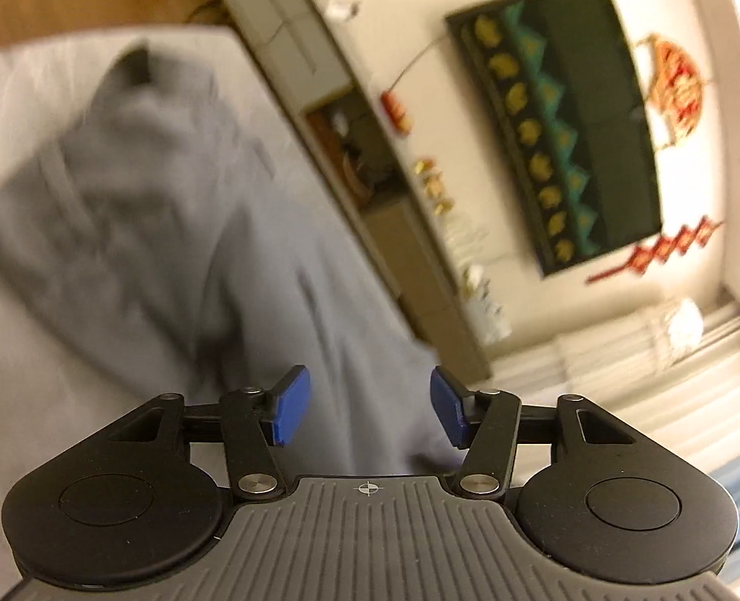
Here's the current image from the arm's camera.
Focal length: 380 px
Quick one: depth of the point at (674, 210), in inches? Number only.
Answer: 68
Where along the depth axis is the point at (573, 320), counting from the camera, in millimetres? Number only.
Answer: 2326
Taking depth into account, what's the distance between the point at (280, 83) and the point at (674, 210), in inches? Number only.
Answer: 92
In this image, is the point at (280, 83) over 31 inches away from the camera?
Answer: Yep
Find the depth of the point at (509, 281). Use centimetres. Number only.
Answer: 219
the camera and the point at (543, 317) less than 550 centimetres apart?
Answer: Yep
